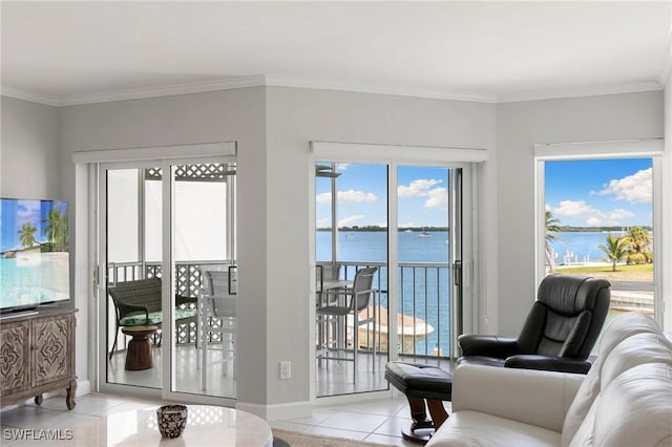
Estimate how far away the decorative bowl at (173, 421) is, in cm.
257.4
